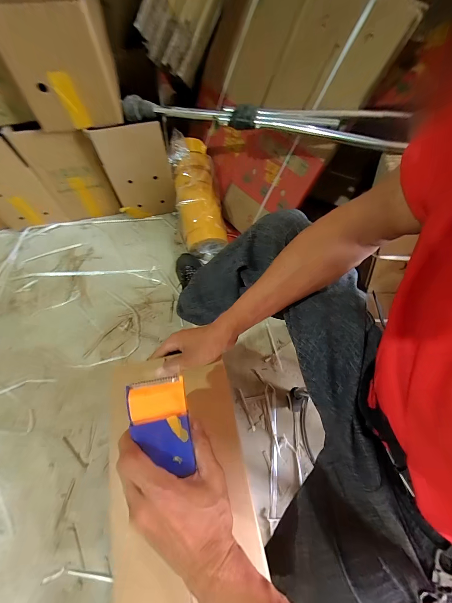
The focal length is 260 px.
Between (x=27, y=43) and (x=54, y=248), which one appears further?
(x=54, y=248)

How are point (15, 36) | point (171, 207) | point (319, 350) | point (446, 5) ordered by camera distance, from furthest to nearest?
point (171, 207), point (446, 5), point (15, 36), point (319, 350)

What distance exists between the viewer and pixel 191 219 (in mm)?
853

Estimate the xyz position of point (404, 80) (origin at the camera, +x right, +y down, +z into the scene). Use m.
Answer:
(0.426, -0.526, 0.626)

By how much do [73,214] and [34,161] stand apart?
213mm

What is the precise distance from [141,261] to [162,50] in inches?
23.97

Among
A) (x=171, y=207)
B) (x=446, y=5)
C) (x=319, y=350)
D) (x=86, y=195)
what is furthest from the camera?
(x=171, y=207)

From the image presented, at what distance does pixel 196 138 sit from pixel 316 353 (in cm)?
81.5

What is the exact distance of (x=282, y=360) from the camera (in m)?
0.792

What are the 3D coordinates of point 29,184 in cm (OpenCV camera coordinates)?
(-61.1, -36.3, 81.9)

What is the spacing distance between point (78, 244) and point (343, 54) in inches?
36.86

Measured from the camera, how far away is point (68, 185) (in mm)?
848

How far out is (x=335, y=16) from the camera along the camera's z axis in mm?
648

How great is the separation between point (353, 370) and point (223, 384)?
20.2 cm

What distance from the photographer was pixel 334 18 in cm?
64.8

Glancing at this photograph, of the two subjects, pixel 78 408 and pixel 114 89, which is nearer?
pixel 114 89

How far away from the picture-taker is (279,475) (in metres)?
0.665

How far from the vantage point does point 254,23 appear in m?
0.717

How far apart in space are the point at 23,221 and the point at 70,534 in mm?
944

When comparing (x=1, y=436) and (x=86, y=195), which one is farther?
(x=86, y=195)

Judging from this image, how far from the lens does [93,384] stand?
29.64 inches

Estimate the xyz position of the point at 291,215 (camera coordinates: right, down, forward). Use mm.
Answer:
(111, -147, 449)

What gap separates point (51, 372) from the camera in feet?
2.456
